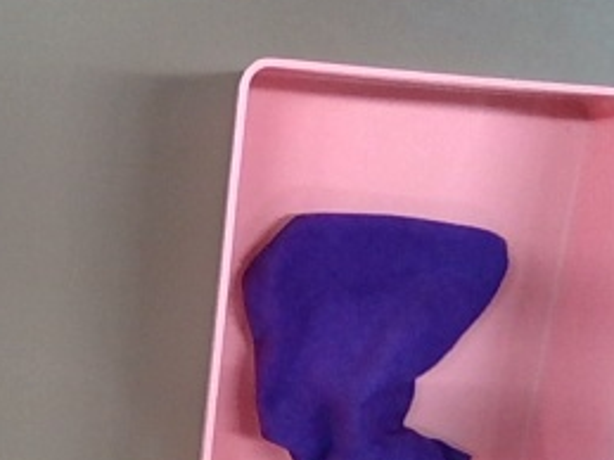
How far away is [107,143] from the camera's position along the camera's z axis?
1.831 ft

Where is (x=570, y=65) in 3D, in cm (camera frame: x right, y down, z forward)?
(15.7, -10.0, 59.9)

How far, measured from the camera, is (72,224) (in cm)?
56.4

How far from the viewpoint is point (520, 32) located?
58.9 centimetres

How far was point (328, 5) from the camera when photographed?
1.855 feet

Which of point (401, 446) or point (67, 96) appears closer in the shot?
point (67, 96)

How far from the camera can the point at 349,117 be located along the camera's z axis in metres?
0.580

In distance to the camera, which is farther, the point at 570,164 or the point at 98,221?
the point at 570,164

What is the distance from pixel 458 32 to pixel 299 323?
20.1 centimetres

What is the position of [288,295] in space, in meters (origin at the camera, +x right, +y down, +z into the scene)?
(-0.013, 0.041, 0.574)

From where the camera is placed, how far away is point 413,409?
24.74 inches

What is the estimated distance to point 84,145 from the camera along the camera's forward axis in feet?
1.823

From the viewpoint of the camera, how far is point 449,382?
24.78 inches

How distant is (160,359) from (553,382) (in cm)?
25.5

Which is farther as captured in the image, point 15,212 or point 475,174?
point 475,174

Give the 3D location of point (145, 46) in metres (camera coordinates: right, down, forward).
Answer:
(-0.098, -0.111, 0.551)

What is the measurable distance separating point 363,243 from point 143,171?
143 millimetres

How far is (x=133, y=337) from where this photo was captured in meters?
0.587

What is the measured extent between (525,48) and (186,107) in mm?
209

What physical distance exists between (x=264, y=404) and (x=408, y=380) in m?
0.092

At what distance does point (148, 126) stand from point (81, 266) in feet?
0.323
